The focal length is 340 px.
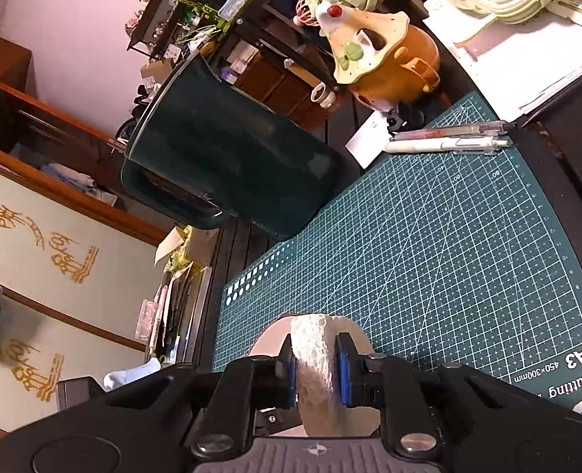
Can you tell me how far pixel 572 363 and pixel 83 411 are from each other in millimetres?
204

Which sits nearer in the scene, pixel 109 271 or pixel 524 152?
pixel 524 152

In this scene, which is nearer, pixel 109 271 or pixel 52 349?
pixel 52 349

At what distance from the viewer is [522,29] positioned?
24.0cm

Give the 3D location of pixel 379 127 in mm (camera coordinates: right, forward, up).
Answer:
(103, 386, 131)

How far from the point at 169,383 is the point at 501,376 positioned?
17.6cm

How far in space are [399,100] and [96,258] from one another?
6.557 feet

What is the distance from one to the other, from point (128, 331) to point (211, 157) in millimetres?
1722

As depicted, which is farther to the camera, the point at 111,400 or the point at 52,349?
the point at 52,349

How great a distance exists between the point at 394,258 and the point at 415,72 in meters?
0.177

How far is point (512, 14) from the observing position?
22.4 centimetres

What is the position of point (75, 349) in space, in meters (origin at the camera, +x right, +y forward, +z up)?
(-1.152, 1.485, -0.565)

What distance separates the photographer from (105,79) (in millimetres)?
2174

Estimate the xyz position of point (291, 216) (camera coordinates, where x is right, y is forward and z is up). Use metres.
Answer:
(0.000, 0.423, 0.025)

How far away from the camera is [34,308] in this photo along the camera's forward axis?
1430 millimetres

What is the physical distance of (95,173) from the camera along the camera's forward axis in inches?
107.87

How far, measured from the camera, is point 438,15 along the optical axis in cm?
34.0

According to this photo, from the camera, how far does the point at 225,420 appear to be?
6.1 cm

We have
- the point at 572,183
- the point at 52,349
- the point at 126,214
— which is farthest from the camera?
the point at 126,214

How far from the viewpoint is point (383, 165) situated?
347mm

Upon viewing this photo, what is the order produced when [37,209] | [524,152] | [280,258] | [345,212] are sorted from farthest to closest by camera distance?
[37,209]
[280,258]
[345,212]
[524,152]

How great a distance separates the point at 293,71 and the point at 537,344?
79.31 inches

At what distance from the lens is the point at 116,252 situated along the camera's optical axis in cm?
194.5
